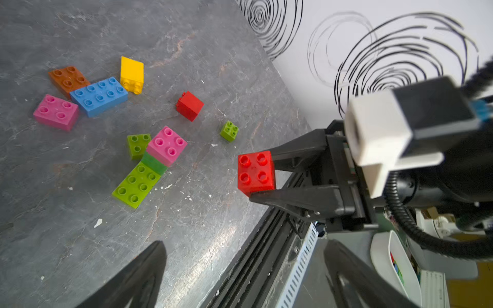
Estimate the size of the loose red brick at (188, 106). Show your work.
True span: about 4.3 cm
Opposite edges: (182, 115), (195, 97)
Span in the image = sqrt((195 - 182)^2 + (115 - 97)^2) = 22 px
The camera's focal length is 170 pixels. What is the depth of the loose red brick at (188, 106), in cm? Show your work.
Depth = focal length * true span / span in the image = 170 * 4.3 / 22 = 33.2 cm
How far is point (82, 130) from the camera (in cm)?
25.0
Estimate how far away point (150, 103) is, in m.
0.321
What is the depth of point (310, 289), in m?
0.408
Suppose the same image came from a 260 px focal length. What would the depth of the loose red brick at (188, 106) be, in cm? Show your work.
Depth = focal length * true span / span in the image = 260 * 4.3 / 22 = 50.8 cm
